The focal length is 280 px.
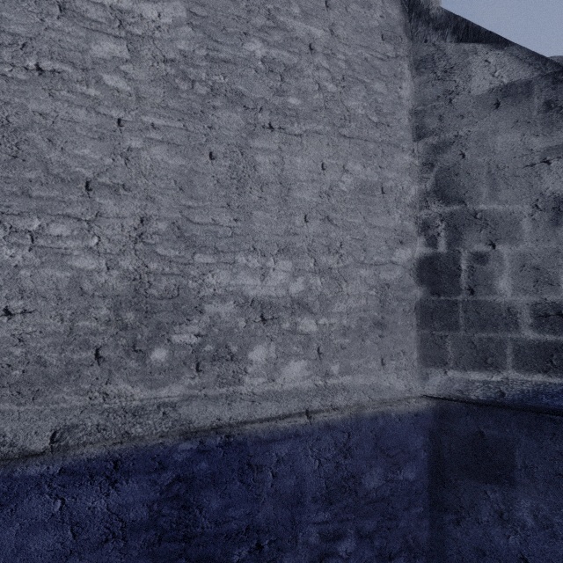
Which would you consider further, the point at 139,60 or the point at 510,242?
the point at 510,242

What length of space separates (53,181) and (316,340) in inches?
86.8

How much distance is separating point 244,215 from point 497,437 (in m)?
2.78

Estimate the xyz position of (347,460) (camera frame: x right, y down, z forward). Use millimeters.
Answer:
(512, 1400, 2201)

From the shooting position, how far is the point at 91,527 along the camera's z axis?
164 centimetres

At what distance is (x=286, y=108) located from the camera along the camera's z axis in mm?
2463

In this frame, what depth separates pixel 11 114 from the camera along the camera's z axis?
182 centimetres

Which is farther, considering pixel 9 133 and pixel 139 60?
pixel 139 60

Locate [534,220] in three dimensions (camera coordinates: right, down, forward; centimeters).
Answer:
(220, -53, 244)

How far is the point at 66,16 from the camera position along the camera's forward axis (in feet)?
6.44

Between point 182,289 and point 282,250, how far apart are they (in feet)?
2.79

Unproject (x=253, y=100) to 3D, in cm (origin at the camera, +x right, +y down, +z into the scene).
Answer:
(-23, -152, 237)

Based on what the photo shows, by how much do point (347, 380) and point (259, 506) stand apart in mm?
1124

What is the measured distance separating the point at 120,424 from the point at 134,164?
5.81 ft

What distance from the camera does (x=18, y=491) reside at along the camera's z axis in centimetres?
154

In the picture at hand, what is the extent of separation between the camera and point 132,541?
67.1 inches

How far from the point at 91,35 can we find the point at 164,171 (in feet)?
3.45

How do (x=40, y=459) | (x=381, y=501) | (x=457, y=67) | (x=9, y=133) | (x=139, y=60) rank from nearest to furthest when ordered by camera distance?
(x=40, y=459), (x=9, y=133), (x=139, y=60), (x=381, y=501), (x=457, y=67)

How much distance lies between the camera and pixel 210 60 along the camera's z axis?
2275 mm

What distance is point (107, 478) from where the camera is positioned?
168 cm

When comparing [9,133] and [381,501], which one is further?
[381,501]

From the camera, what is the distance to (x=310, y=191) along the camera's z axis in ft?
8.11

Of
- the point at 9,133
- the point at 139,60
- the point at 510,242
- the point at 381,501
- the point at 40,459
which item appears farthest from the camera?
the point at 510,242
